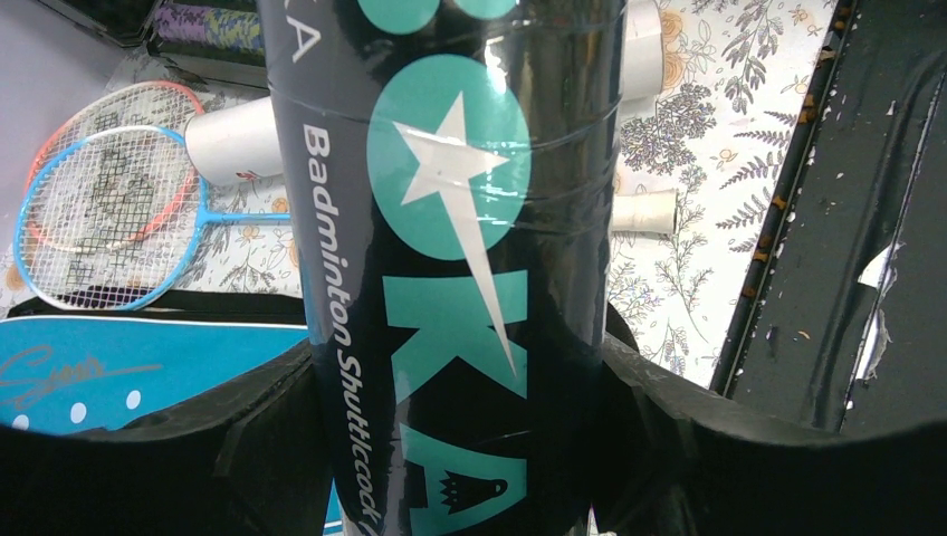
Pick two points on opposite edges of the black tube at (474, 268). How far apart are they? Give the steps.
Actual span: about 5.4 cm
Opposite edges: (304, 268), (605, 268)
Span in pixels = 605 - 304 = 301 px
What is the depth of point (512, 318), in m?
0.08
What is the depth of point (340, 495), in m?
0.11
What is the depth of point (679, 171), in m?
0.36
